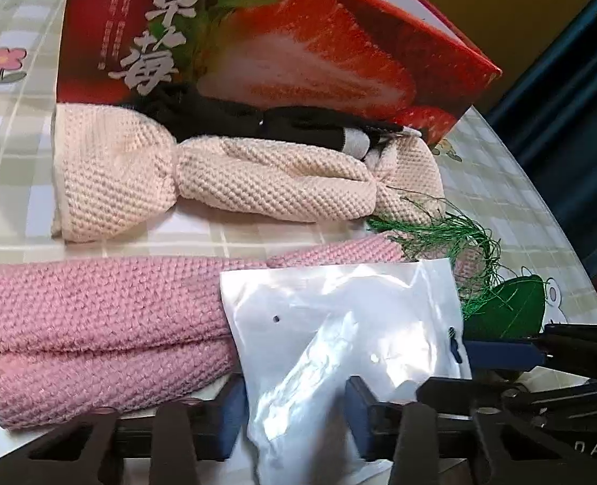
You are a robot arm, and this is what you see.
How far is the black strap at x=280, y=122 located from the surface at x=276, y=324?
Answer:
14.4 cm
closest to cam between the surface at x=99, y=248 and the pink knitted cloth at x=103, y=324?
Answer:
That's the pink knitted cloth at x=103, y=324.
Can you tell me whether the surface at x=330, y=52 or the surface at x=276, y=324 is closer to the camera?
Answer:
The surface at x=276, y=324 is closer to the camera.
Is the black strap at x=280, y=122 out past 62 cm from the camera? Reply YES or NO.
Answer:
NO
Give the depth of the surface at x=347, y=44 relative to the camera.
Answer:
Looks like 23.6 cm.
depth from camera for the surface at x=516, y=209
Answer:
The depth is 43.8 cm.
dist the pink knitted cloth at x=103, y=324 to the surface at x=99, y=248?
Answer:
About 5.6 cm.
